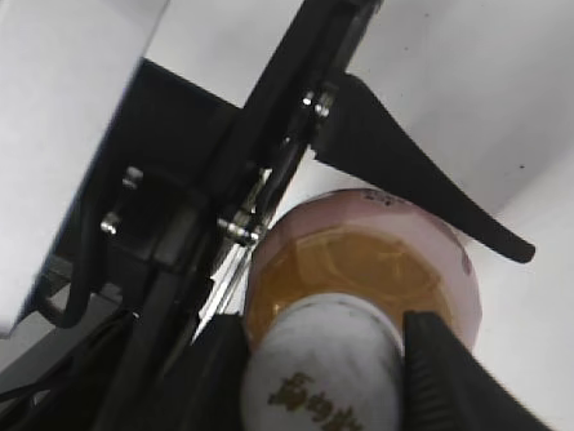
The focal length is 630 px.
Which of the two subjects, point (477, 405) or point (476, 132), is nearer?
point (477, 405)

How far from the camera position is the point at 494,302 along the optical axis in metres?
0.311

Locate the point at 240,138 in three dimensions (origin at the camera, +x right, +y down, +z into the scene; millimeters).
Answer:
(-12, -20, 171)

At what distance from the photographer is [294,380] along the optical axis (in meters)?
0.110

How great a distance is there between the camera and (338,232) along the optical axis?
156mm

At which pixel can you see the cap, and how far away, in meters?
(319, 392), 0.110 meters

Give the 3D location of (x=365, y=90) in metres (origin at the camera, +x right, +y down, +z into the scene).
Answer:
(0.021, -0.033, 0.169)

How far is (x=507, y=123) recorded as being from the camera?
299 millimetres

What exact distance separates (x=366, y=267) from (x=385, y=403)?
1.77 inches

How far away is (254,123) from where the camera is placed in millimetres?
172

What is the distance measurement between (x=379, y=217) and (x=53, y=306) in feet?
0.351

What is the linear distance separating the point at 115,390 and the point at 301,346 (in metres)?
0.109

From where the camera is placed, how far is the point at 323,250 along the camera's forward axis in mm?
154

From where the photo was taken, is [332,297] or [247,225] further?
[247,225]

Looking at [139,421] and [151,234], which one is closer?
[139,421]

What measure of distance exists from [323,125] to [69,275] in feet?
0.275

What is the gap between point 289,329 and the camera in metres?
0.114

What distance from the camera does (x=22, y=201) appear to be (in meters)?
0.111
